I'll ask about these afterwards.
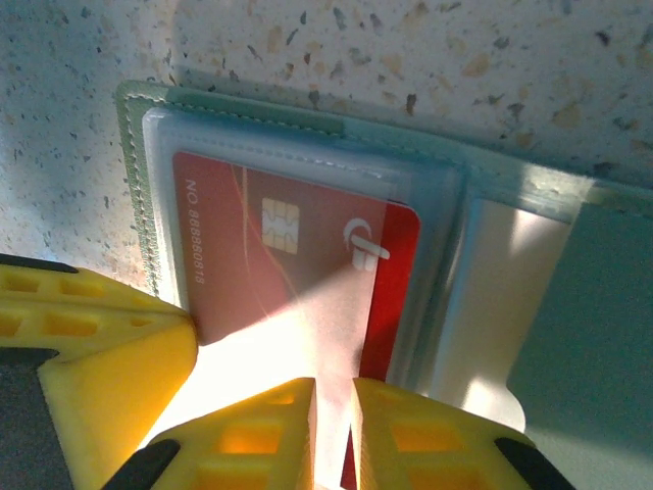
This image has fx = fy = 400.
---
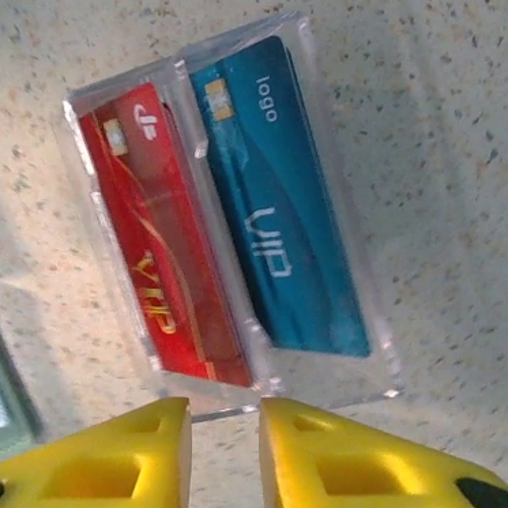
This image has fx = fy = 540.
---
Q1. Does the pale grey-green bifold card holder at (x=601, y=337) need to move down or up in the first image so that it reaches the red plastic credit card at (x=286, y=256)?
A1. up

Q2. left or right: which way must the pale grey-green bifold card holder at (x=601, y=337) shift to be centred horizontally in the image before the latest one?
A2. left

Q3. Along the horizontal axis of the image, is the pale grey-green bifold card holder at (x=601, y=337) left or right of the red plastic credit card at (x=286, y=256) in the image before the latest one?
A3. right

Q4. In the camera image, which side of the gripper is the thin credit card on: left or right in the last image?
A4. right

